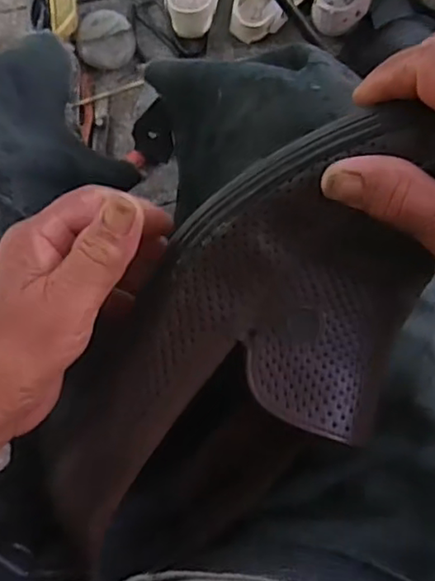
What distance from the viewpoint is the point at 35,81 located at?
0.431 metres

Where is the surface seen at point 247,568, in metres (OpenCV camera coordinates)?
(0.013, 0.126, 0.285)

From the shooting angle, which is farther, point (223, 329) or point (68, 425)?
point (68, 425)

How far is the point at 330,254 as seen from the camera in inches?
10.60

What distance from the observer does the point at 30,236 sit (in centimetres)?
26.3

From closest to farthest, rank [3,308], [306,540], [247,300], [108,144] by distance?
[3,308], [247,300], [306,540], [108,144]

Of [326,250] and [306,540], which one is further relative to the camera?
[306,540]

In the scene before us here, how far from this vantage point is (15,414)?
0.836 feet

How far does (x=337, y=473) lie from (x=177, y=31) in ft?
2.030

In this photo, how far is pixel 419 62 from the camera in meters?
0.223

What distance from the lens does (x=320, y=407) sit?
270 millimetres

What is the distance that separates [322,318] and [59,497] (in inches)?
6.14

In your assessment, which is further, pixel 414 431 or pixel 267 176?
pixel 414 431

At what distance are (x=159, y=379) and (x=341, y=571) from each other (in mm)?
125

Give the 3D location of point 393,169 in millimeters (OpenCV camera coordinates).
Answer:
(66, -46, 229)

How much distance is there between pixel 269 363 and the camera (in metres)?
0.274

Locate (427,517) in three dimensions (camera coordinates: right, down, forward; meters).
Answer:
(0.108, 0.116, 0.321)

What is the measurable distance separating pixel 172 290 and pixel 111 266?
3.1 cm

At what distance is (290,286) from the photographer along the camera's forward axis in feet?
0.889

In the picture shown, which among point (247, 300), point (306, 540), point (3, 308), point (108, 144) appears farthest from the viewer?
point (108, 144)

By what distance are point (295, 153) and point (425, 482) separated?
187 mm

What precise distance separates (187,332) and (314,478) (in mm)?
109

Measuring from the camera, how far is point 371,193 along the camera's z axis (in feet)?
0.761
